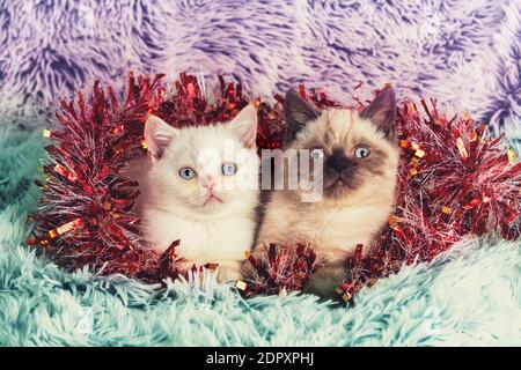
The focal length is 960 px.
Operator: what is distance of the spot at pixel 256,153 to the camera
Reply in plain English.
Robot: Its depth is about 730 mm.
Operator: Estimate depth: the kitten at 342,185. Reply in plain English.
Robot: Around 717 mm.
Operator: What's the distance to the white kitten at 202,191 from the camera position? Reply in plain English.
Robot: The depth is 712 mm.
Operator: i need the depth for the spot at pixel 485,230
Reply in plain English.
Robot: The camera is 736 mm from the spot at pixel 485,230.
